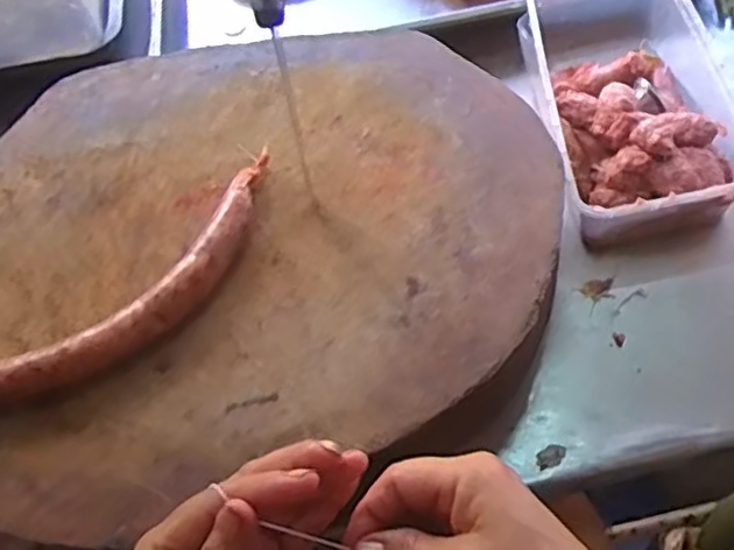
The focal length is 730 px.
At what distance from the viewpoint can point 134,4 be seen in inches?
29.50

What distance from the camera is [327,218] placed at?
53.2 centimetres

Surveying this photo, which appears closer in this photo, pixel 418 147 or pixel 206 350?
pixel 206 350

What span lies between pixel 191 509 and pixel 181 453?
13.7cm

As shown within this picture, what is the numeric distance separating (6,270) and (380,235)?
26.2 centimetres

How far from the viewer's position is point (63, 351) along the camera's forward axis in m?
0.485

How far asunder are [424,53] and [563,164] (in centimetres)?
15.8

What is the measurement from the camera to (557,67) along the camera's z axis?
2.162 ft

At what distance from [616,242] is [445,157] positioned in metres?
0.161

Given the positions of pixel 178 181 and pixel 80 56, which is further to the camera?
pixel 80 56

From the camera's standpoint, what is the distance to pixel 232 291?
51.4cm

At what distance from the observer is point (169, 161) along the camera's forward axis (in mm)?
579

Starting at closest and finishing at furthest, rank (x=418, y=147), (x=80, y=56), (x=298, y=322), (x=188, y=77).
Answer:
(x=298, y=322) < (x=418, y=147) < (x=188, y=77) < (x=80, y=56)

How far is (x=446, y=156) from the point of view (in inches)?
21.32

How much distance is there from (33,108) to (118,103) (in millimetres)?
68

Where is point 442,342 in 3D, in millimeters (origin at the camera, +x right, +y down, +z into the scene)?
(50, 42, 475)

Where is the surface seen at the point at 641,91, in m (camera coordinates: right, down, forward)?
(0.234, -0.156, 0.585)

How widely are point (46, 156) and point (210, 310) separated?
20.4 cm

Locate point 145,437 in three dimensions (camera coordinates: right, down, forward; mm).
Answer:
(-130, 95, 473)

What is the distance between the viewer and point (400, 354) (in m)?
0.477

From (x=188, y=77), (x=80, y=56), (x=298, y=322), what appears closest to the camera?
(x=298, y=322)

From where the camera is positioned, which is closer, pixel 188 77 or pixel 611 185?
pixel 611 185

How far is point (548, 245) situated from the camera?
50.0 centimetres
